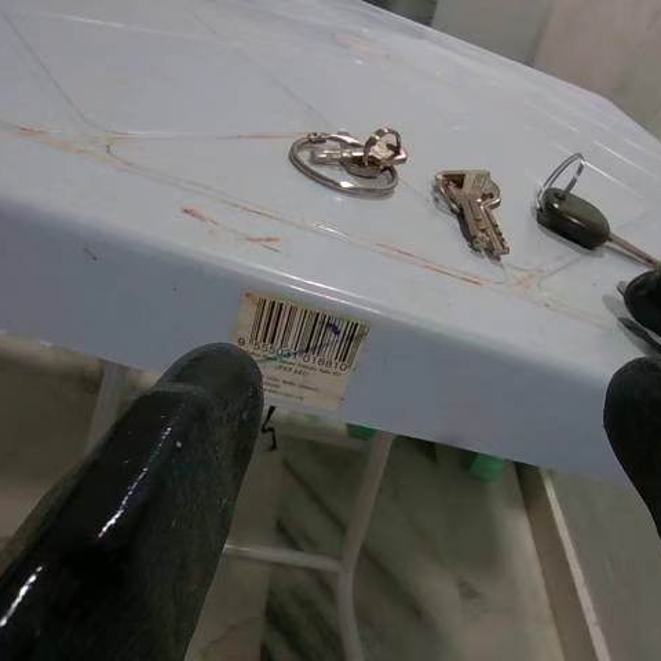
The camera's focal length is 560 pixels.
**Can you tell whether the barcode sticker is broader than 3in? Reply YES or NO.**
NO

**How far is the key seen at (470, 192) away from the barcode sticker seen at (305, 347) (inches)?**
The actual distance between the key seen at (470, 192) and the barcode sticker seen at (305, 347) is close to 4.4in.

